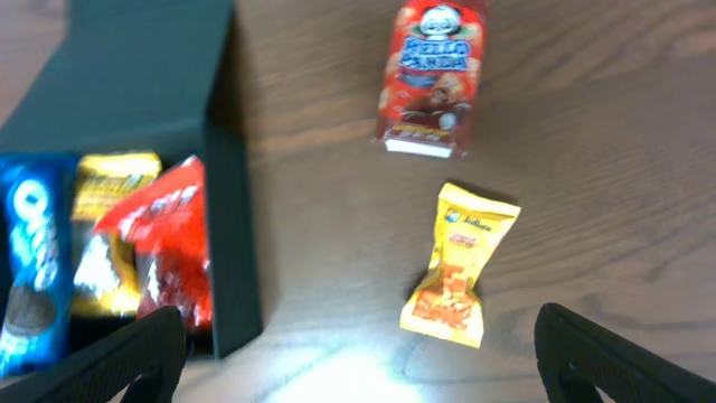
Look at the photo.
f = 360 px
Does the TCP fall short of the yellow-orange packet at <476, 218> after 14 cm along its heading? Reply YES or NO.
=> YES
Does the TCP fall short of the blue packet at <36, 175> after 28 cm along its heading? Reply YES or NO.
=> NO
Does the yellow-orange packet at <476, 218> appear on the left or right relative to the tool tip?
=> Right, no doubt.
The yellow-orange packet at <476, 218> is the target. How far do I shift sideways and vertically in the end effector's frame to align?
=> Go 9.8 cm right and 6.7 cm down.
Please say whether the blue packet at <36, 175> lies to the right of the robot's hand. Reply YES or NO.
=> NO
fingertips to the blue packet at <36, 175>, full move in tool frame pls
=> Shift 26.7 cm left, 3.5 cm down and 20.8 cm forward.
